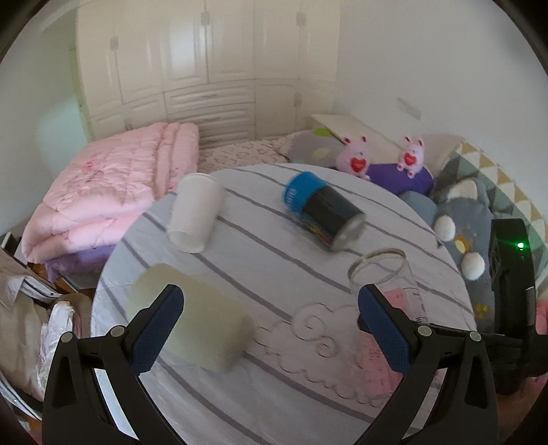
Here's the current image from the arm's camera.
- Lowering the maximum range of a depth filter until one of the white cup at pixel [192, 215] or the pale cream cup at pixel [195, 325] is dropped, which goes first? Answer in JSON.
- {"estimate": "the white cup"}
- If both were identical tools, which would look smaller to this wrist camera, the pale cream cup at pixel [195, 325] or the blue cap at pixel [304, 190]? Answer in JSON.
- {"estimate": "the blue cap"}
- After a horizontal flip of the image, would the blue cap at pixel [304, 190] sit on the right side of the pale cream cup at pixel [195, 325]? Answer in JSON.
- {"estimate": "no"}
- Is it untrue that the white cup at pixel [192, 215] is not right of the blue cap at pixel [304, 190]? Answer in JSON.
- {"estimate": "no"}
